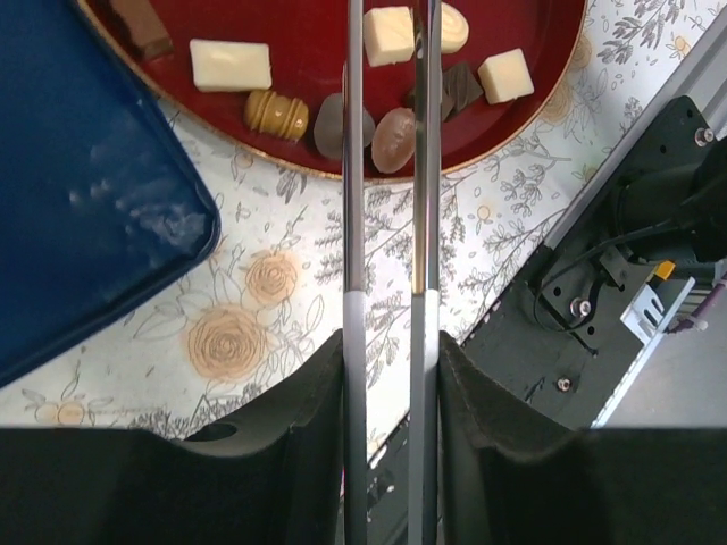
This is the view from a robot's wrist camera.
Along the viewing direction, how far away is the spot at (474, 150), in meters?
0.288 meters
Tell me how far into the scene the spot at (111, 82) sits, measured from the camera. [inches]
9.6 inches
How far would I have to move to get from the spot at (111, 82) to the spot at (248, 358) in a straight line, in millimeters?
152 millimeters
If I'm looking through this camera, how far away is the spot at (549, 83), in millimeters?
298 millimeters
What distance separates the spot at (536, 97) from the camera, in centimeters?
29.8 centimeters
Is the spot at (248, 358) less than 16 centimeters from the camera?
No
